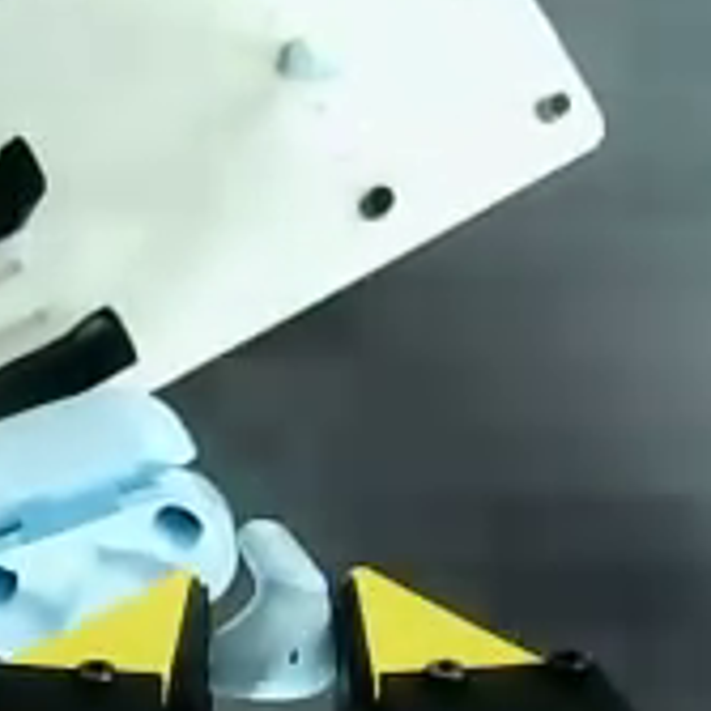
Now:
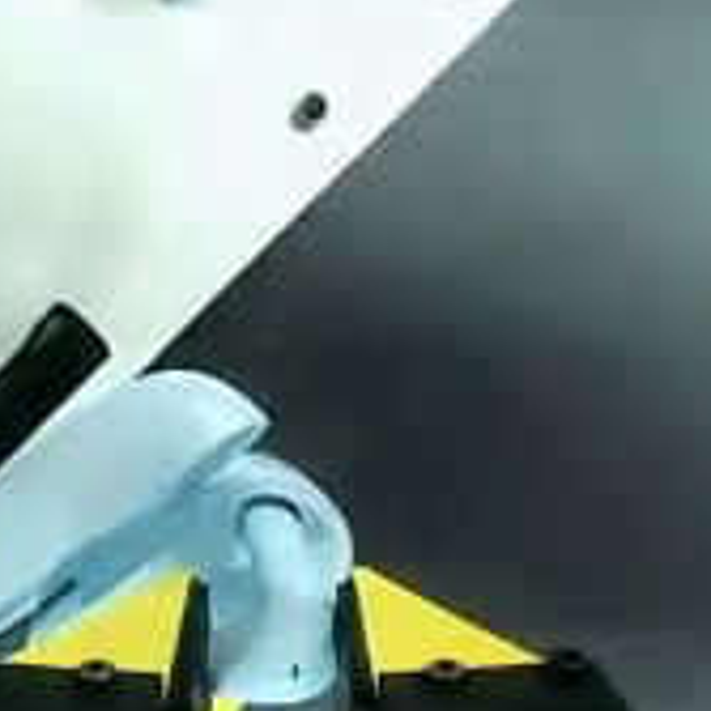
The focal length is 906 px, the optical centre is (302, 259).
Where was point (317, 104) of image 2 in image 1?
[385, 197]
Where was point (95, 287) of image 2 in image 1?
[145, 301]
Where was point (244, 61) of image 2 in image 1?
[332, 142]
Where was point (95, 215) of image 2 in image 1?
[163, 239]
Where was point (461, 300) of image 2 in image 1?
[465, 406]
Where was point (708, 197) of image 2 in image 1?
out of view
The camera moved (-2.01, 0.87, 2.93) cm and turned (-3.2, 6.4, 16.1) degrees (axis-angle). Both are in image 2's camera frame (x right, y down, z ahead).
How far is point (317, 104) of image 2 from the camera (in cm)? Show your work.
Match in image 1: (385, 197)
Lens distortion: small
Without the rotation = (385, 197) rotated by (3.2, -6.4, -16.1) degrees = (257, 140)
Parallax in x = 257 − 317 = -60 px
Pixels from centre = 257 − 302 = -45 px
Depth = (focal length × move right − pixels from centre × move ahead) ÷ parallax = (906 × (-2.01) − (-45) × 2.93) ÷ (-60) = (-1821.06 − (-131.85)) ÷ (-60) = -1689.21 ÷ (-60) = 28.2 cm
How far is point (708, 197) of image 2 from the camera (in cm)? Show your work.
Match in image 1: out of view, so can't triangulate
Depth ≈ 32.9 cm
